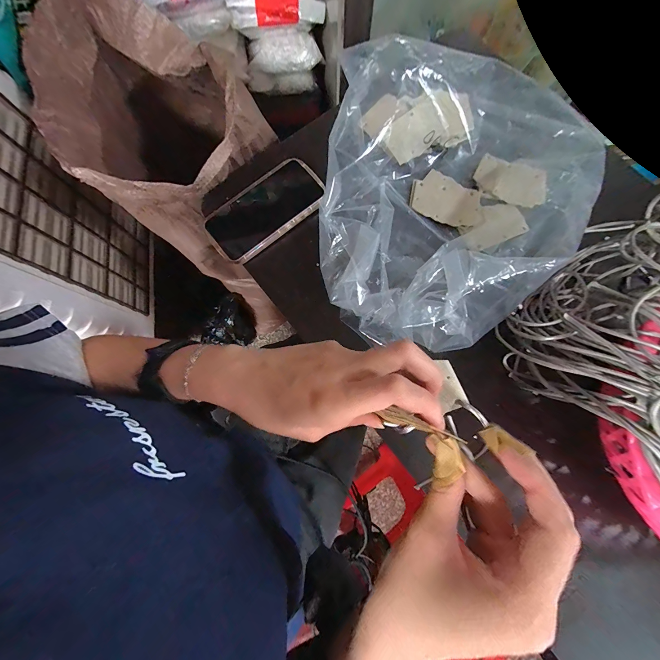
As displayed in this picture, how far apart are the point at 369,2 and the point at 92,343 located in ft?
2.037

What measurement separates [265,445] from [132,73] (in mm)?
756

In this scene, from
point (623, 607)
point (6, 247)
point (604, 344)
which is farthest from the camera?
point (6, 247)

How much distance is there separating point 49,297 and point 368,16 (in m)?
0.704

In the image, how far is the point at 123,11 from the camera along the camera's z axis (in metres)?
0.442

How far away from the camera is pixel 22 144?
1.531ft

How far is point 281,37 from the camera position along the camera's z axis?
0.635m

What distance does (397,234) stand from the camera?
363 millimetres

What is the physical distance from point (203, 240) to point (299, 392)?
0.433 metres

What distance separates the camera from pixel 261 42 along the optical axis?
0.643 m

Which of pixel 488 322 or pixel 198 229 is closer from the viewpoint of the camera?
pixel 488 322

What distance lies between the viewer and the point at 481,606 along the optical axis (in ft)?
0.414

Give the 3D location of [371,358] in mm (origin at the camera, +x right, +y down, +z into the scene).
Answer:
(25, 17, 171)

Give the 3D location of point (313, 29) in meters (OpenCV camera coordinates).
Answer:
(-0.038, -0.700, 0.656)

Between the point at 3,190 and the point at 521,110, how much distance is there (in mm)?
769

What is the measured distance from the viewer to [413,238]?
36.0 centimetres

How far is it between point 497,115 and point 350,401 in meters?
0.451

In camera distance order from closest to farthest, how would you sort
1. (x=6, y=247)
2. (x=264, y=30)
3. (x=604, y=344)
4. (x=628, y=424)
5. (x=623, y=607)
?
1. (x=628, y=424)
2. (x=604, y=344)
3. (x=623, y=607)
4. (x=6, y=247)
5. (x=264, y=30)

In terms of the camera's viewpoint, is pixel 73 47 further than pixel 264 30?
No

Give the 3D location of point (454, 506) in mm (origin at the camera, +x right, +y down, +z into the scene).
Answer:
(69, 98, 156)

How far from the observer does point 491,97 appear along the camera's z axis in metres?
0.375

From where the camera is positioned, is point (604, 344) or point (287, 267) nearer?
point (604, 344)

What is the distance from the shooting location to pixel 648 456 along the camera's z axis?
8.34 inches
